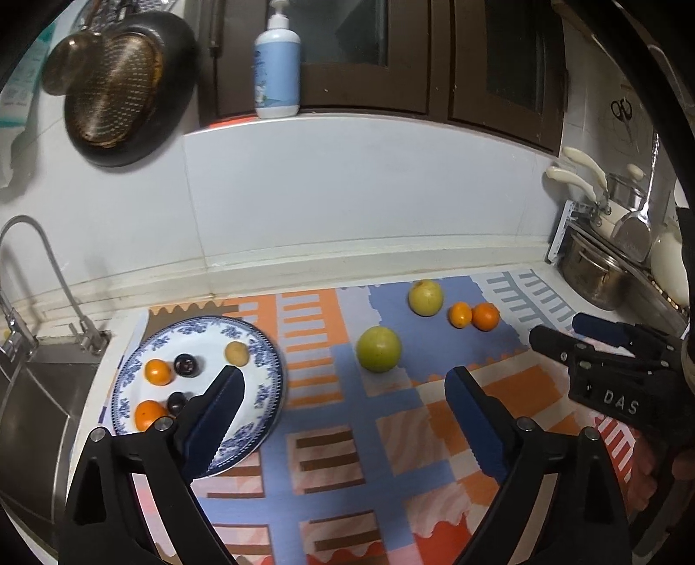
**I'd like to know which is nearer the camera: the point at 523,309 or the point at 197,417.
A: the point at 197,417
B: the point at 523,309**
A: the point at 197,417

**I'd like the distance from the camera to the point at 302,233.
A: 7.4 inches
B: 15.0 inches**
B: 15.0 inches

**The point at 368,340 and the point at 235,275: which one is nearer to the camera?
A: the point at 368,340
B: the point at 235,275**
A: the point at 368,340

